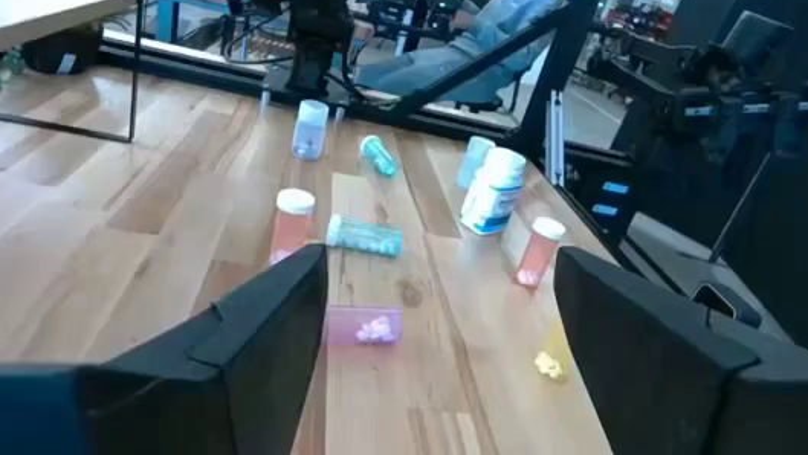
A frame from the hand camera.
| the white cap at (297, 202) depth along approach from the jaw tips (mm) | 228 |
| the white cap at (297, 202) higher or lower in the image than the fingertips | higher |
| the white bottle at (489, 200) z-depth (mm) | 501 |
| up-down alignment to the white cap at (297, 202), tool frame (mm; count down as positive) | 76 |
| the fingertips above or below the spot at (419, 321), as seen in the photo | above |
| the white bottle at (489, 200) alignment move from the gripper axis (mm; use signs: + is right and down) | 72, 130 |
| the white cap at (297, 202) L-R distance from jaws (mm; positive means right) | -88 |
